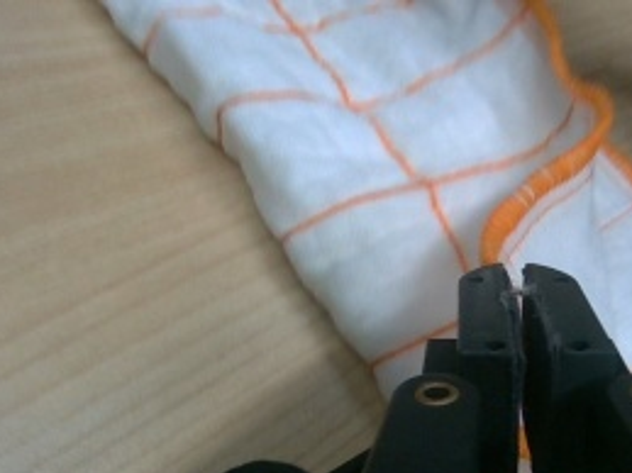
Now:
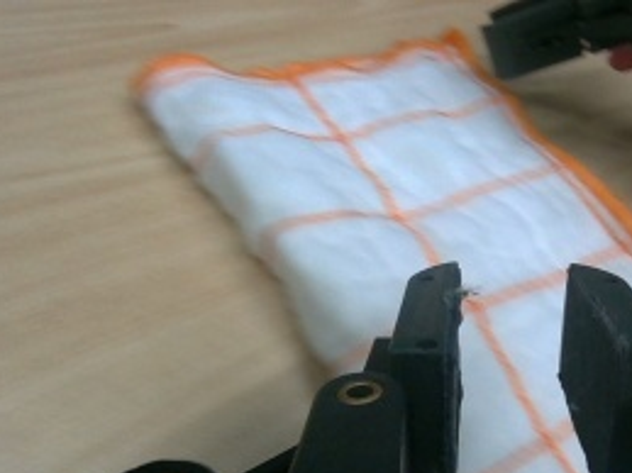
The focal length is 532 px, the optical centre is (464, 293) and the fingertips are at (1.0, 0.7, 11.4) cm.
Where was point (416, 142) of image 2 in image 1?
[373, 37]
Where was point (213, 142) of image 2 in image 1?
[161, 23]
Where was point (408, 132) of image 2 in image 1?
[365, 27]
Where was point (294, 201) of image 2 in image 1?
[245, 80]
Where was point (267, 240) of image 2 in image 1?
[219, 116]
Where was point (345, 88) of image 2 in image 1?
out of view
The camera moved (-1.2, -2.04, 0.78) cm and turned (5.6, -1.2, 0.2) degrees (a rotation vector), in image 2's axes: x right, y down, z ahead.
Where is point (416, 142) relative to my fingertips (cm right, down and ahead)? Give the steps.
Same point in image 1: (373, 37)
Lens distortion: small
With the camera's turn undone = (373, 37) rotated by (-5.6, 1.2, -0.2) degrees = (387, 99)
Disparity in y = 99 - 142 = -43 px
Pixels from centre = 99 - 293 = -194 px
Depth = (focal length * move down - pixels from centre * move ahead) / disparity = (532 * (-2.04) - (-194) * 0.78) / (-43) = (-1085.28 - (-151.32)) / (-43) = -933.96 / (-43) = 21.7 cm
Right of the camera = (x - centre x) * depth / focal length = (416 - 464) * 21.7 / 532 = -2.0 cm
Down from the camera = (y - centre y) * depth / focal length = (142 - 293) * 21.7 / 532 = -6.2 cm
Offset = (right, down, depth) - fingertips = (-2.0, -6.2, 21.7) - (1.0, 0.7, 11.4) = (-3.0, -6.9, 10.3) cm
Would the fingertips close on that exact spot? no
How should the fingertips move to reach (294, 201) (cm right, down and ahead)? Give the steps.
Same point in image 1: (245, 80)
Lens distortion: small
With the camera's turn undone = (245, 80) rotated by (-5.6, 1.2, -0.2) degrees = (264, 140)
Disparity in y = 140 - 201 = -61 px
Pixels from centre = 140 - 293 = -153 px
Depth = (focal length * move down - pixels from centre * move ahead) / disparity = (532 * (-2.04) - (-153) * 0.78) / (-61) = (-1085.28 - (-119.34)) / (-61) = -965.94 / (-61) = 15.8 cm
Right of the camera = (x - centre x) * depth / focal length = (294 - 464) * 15.8 / 532 = -5.0 cm
Down from the camera = (y - centre y) * depth / focal length = (201 - 293) * 15.8 / 532 = -2.7 cm
Offset = (right, down, depth) - fingertips = (-5.0, -2.7, 15.8) - (1.0, 0.7, 11.4) = (-6.0, -3.4, 4.4) cm
Would the fingertips close on that exact spot? no
